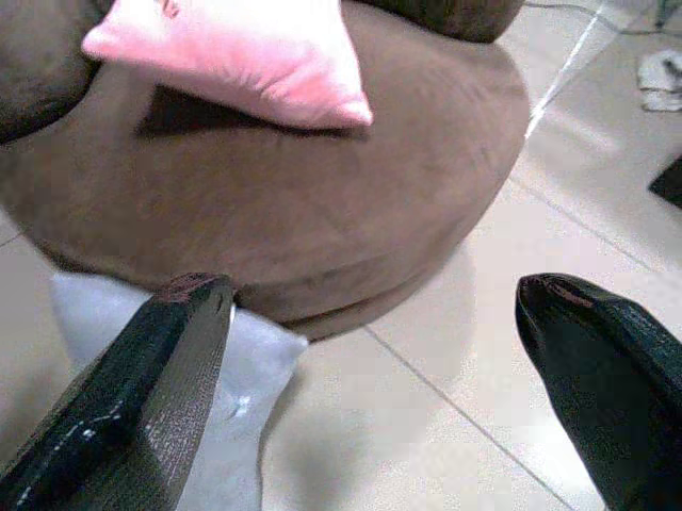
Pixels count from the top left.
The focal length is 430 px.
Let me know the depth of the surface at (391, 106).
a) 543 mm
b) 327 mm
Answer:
a)
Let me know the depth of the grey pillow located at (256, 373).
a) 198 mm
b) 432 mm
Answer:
b)
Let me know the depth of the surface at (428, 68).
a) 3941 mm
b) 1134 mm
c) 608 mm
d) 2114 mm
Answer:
c)
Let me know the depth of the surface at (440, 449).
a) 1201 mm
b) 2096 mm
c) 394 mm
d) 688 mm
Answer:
d)
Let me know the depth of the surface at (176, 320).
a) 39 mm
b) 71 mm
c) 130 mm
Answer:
b)
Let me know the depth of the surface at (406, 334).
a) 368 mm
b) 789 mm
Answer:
b)
